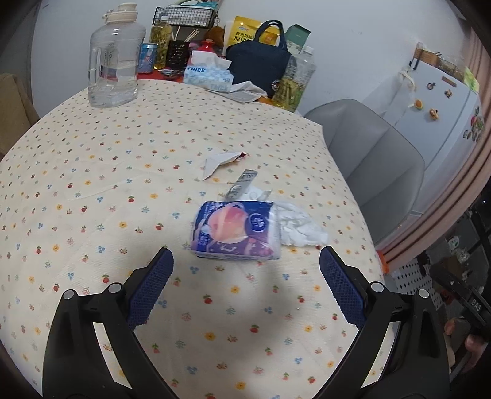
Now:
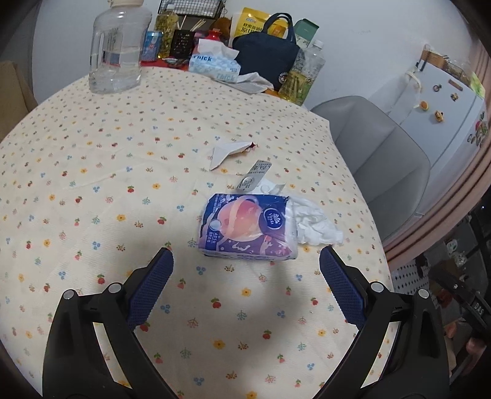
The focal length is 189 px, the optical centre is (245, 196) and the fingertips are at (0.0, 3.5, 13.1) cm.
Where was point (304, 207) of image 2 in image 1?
[289, 212]
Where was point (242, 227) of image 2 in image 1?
[229, 230]
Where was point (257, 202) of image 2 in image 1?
[243, 208]
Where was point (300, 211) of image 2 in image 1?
[285, 215]
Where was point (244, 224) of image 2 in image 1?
[231, 228]
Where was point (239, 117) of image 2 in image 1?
[231, 127]
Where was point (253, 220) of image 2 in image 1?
[239, 224]
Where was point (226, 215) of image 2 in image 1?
[216, 220]
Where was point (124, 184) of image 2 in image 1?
[124, 195]
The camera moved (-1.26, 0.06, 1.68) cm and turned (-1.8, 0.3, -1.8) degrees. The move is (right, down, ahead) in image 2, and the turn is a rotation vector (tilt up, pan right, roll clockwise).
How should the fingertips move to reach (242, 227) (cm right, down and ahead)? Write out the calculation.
Match in image 1: (229, 230)
Lens distortion: small
Without the rotation = (229, 230) rotated by (1.8, -0.3, 1.8) degrees = (227, 223)
Parallax in x = 227 - 242 = -15 px
Pixels from centre = 227 - 245 = -18 px
Depth = (focal length * move right - pixels from centre * move ahead) / parallax = (189 * (-1.26) - (-18) * 1.68) / (-15) = (-238.14 - (-30.24)) / (-15) = -207.9 / (-15) = 13.9 cm
Right of the camera = (x - centre x) * depth / focal length = (242 - 245) * 13.9 / 189 = -0.2 cm
Down from the camera = (y - centre y) * depth / focal length = (227 - 196) * 13.9 / 189 = 2.3 cm
Offset = (right, down, depth) - fingertips = (-0.2, 2.3, 13.9) - (0.0, 3.5, 13.1) = (-0.2, -1.2, 0.8) cm
If I closed now, would that point be between the fingertips? maybe
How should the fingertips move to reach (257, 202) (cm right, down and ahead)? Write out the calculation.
Match in image 1: (243, 208)
Lens distortion: small
Without the rotation = (243, 208) rotated by (1.8, -0.3, 1.8) degrees = (242, 202)
Parallax in x = 242 - 257 = -15 px
Pixels from centre = 242 - 245 = -3 px
Depth = (focal length * move right - pixels from centre * move ahead) / parallax = (189 * (-1.26) - (-3) * 1.68) / (-15) = (-238.14 - (-5.04)) / (-15) = -233.1 / (-15) = 15.5 cm
Right of the camera = (x - centre x) * depth / focal length = (257 - 245) * 15.5 / 189 = 1.0 cm
Down from the camera = (y - centre y) * depth / focal length = (202 - 196) * 15.5 / 189 = 0.5 cm
Offset = (right, down, depth) - fingertips = (1.0, 0.5, 15.5) - (0.0, 3.5, 13.1) = (1.0, -3.0, 2.4) cm
If I closed now, would that point be between the fingertips? no
